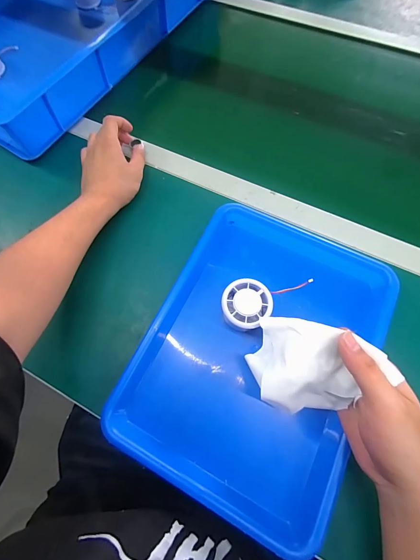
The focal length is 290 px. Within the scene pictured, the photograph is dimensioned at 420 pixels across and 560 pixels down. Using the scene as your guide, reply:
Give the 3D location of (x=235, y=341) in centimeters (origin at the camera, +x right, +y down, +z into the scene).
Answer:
(3.3, 7.9, 38.3)

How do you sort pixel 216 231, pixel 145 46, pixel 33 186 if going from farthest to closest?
pixel 145 46
pixel 33 186
pixel 216 231

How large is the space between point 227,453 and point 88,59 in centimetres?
59.3

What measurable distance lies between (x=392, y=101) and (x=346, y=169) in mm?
124

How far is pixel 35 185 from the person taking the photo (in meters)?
0.446

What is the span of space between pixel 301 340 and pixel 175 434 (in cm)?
18.5

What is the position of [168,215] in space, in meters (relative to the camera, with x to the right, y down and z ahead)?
(-0.065, -0.100, 0.433)

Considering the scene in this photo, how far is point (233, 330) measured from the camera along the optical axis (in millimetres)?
385

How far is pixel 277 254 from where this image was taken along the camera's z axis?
1.339 ft

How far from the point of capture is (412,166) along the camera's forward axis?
0.490m

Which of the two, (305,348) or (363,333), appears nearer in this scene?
(305,348)

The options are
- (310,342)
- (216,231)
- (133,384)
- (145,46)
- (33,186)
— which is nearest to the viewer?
(310,342)

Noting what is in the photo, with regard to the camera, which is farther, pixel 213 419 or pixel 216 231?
pixel 216 231

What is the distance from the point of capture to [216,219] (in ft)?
1.303

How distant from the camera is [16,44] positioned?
1.740 feet

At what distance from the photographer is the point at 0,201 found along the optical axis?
1.398 ft

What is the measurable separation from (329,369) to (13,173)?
1.729 ft

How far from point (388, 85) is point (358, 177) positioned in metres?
0.155

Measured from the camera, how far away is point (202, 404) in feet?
1.178

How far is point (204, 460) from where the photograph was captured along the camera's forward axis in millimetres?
335

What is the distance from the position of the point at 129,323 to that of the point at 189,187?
0.227 m

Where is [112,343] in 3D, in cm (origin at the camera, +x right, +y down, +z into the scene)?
(-12.7, 8.1, 37.0)
